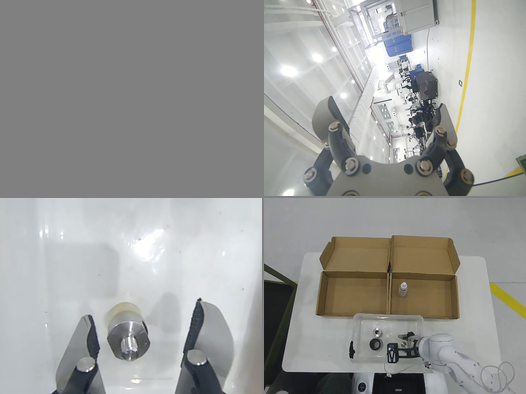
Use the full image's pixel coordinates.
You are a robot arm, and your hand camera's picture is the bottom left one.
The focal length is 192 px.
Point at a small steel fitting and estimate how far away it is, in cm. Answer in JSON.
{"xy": [128, 338], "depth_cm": 10.8}
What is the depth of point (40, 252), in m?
0.130
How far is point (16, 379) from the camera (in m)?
0.155
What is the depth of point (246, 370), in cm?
17.6
